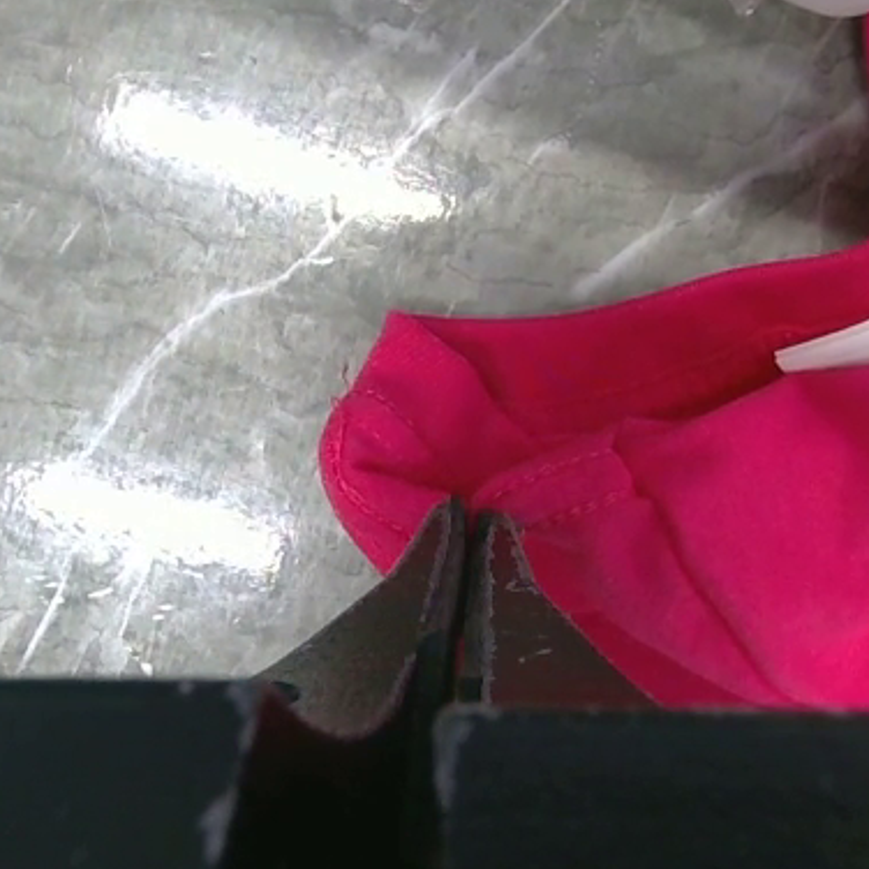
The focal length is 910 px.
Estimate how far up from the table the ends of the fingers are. About 36 mm
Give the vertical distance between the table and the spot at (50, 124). About 0 mm
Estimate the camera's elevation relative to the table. About 180 mm
